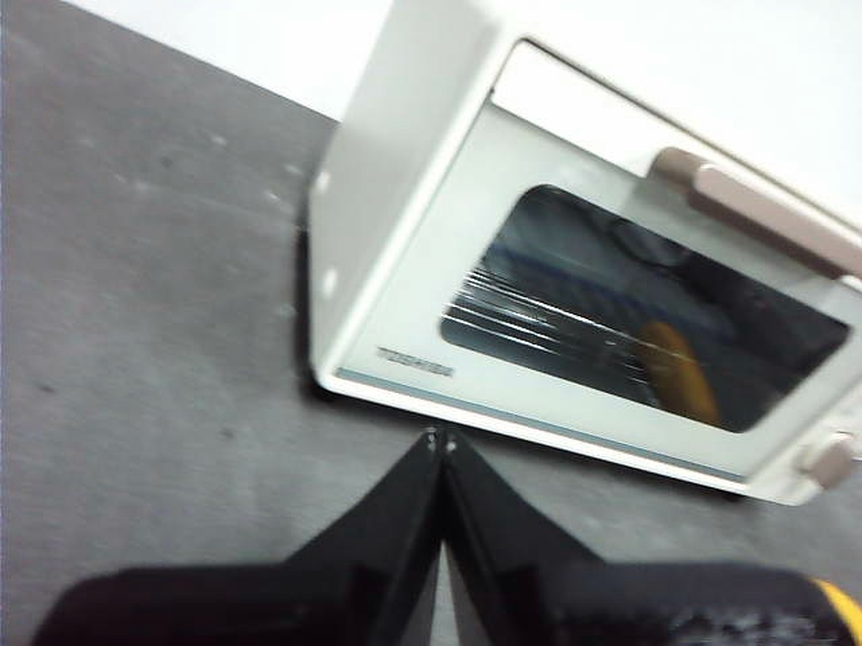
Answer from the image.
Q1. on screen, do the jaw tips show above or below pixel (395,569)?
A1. above

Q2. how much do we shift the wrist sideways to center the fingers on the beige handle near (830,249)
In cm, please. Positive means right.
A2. +17

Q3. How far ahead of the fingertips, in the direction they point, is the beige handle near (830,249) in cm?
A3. 15

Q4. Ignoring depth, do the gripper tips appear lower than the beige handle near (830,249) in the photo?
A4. yes

